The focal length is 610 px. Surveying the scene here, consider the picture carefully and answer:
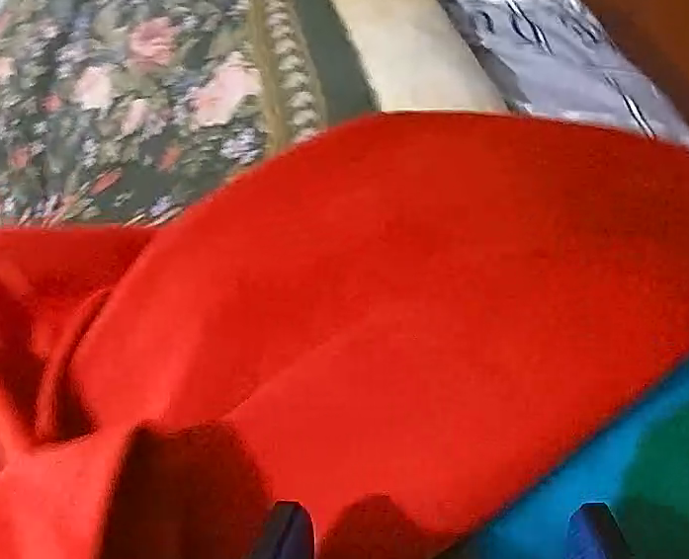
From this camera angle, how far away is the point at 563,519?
0.108 meters

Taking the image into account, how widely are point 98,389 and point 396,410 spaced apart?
0.098 m

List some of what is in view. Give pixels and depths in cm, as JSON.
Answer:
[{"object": "red jacket", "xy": [375, 307], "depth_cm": 15.1}]

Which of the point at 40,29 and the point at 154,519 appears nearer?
the point at 154,519

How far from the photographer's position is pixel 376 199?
0.553 feet

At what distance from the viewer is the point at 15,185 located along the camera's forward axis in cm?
52.7

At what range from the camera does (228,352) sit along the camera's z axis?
15.9cm

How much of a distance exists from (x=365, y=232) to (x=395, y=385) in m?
0.047

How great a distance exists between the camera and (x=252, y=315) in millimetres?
161

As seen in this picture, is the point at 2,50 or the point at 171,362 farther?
the point at 2,50

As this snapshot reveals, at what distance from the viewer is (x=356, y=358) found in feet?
0.468

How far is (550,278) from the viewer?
138mm

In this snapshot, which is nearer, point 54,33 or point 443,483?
point 443,483

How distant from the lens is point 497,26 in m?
0.364

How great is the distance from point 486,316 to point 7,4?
0.598 m

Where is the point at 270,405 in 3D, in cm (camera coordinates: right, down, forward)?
(-1.8, 3.0, 14.5)

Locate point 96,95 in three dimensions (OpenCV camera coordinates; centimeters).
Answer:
(-22.3, -16.8, 49.7)

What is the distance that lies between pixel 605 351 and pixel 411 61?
0.217 m
